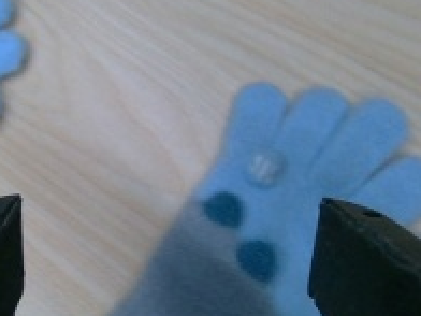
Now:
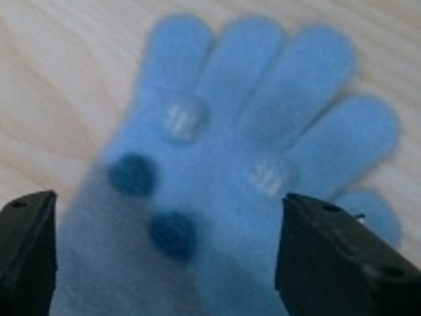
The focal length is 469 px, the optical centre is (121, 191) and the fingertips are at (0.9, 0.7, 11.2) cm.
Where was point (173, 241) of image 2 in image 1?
[257, 265]
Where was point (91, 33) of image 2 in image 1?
[185, 93]
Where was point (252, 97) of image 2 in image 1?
[322, 153]
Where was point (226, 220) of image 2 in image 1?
[299, 251]
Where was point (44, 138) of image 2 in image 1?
[143, 176]
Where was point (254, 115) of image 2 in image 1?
[324, 166]
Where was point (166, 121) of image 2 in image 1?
[251, 167]
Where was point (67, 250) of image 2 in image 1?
[165, 267]
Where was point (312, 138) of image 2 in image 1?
[372, 188]
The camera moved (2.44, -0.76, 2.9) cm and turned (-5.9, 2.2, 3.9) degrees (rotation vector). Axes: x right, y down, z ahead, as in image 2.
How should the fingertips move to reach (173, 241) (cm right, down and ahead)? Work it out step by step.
Match in image 1: (257, 265)
Lens distortion: small
Corrected for the turn = (257, 265) rotated by (5.9, -2.2, -3.9) degrees = (239, 207)
Parallax in x = 239 − 173 = 66 px
Pixels from centre = 239 − 121 = 118 px
Depth = (focal length × move right − pixels from centre × move ahead) ÷ parallax = (469 × 2.44 − 118 × 2.9) ÷ 66 = (1144.36 − 342.2) ÷ 66 = 802.16 ÷ 66 = 12.2 cm
Right of the camera = (x − centre x) × depth ÷ focal length = (173 − 121) × 12.2 ÷ 469 = 1.4 cm
Down from the camera = (y − centre y) × depth ÷ focal length = (241 − 191) × 12.2 ÷ 469 = 1.3 cm
Offset = (right, down, depth) − fingertips = (1.4, 1.3, 12.2) − (0.9, 0.7, 11.2) = (0.5, 0.6, 1.0) cm
Between the fingers? maybe
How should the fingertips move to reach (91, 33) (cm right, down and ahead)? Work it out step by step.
Match in image 1: (185, 93)
Lens distortion: small
Corrected for the turn = (185, 93) rotated by (5.9, -2.2, -3.9) degrees = (160, 38)
Parallax in x = 160 − 91 = 69 px
Pixels from centre = 160 − 121 = 39 px
Depth = (focal length × move right − pixels from centre × move ahead) ÷ parallax = (469 × 2.44 − 39 × 2.9) ÷ 69 = (1144.36 − 113.1) ÷ 69 = 1031.26 ÷ 69 = 14.9 cm
Right of the camera = (x − centre x) × depth ÷ focal length = (91 − 121) × 14.9 ÷ 469 = -1.0 cm
Down from the camera = (y − centre y) × depth ÷ focal length = (33 − 191) × 14.9 ÷ 469 = -5.0 cm
Offset = (right, down, depth) − fingertips = (-1.0, -5.0, 14.9) − (0.9, 0.7, 11.2) = (-1.9, -5.7, 3.7) cm
Between the fingers? no
